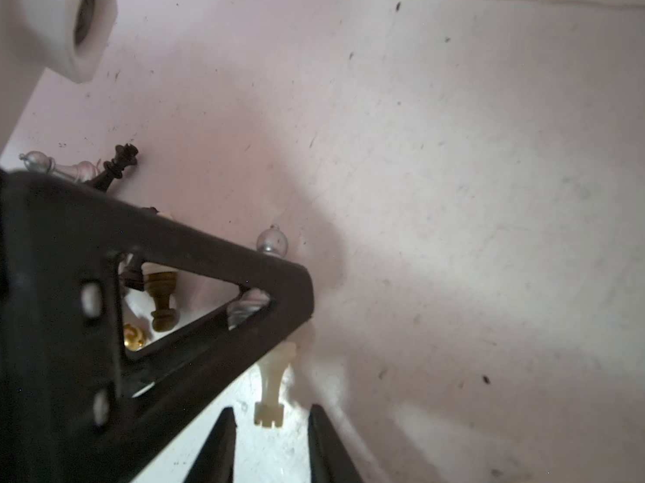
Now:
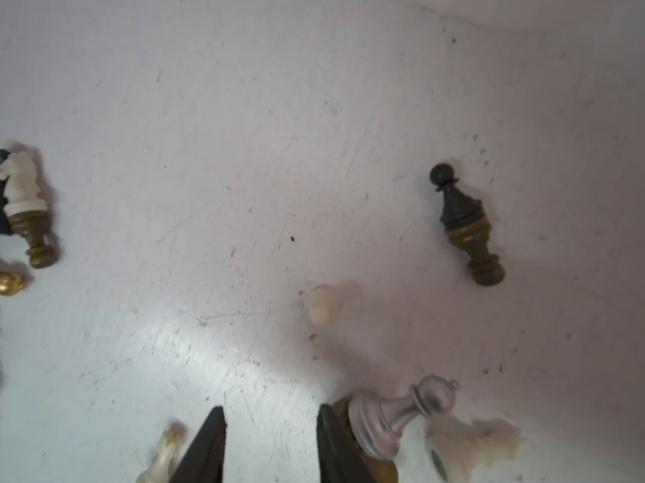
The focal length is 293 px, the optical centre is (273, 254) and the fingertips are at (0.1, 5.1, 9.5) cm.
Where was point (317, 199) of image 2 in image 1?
[539, 327]
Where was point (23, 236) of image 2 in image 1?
[152, 295]
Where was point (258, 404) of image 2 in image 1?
out of view
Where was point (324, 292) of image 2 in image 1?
out of view
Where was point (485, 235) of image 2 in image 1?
out of view
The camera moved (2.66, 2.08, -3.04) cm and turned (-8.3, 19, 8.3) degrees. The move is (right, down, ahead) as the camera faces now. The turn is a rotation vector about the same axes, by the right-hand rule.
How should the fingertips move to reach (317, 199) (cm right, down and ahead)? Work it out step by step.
In image 1: (539, 327)
Lens distortion: small
With the camera's turn undone = (539, 327) rotated by (8.3, -19, -8.3) degrees = (400, 249)
Parallax in x = 400 − 317 = 83 px
Pixels from centre = 400 − 273 = 127 px
Depth = (focal length × move right − pixels from centre × move ahead) / parallax = (293 × 2.66 − 127 × (-3.04)) / 83 = (779.38 − (-386.08)) / 83 = 1165.46 / 83 = 14.0 cm
Right of the camera = (x − centre x) × depth / focal length = (317 − 273) × 14.0 / 293 = 2.1 cm
Down from the camera = (y − centre y) × depth / focal length = (199 − 254) × 14.0 / 293 = -2.6 cm
From the fingertips = (right, down, depth) − fingertips = (2.1, -2.6, 14.0) − (0.1, 5.1, 9.5) = (2.0, -7.7, 4.5) cm
Would closing now pinch that exact spot? no
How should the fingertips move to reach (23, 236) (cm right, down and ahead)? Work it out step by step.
In image 1: (152, 295)
Lens distortion: small, but non-square pixels can throw off triangulation
Depth ≈ 15.4 cm
Right of the camera = (x − centre x) × depth / focal length = (23 − 273) × 15.4 / 293 = -13.1 cm
Down from the camera = (y − centre y) × depth / focal length = (236 − 254) × 15.4 / 293 = -0.9 cm
From the fingertips = (right, down, depth) − fingertips = (-13.1, -0.9, 15.4) − (0.1, 5.1, 9.5) = (-13.2, -6.0, 5.9) cm
Would closing now pinch that exact spot? no
